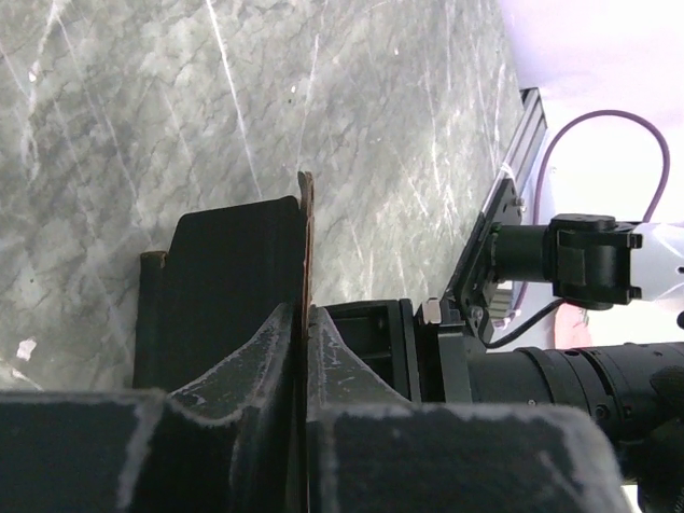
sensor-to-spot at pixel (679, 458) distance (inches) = 6
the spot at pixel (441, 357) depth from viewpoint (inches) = 7
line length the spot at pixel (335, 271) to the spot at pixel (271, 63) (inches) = 6
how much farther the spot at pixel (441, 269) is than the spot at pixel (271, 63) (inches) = 7
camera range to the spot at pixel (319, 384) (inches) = 3
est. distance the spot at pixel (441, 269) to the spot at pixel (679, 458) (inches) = 12
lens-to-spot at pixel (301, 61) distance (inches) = 12
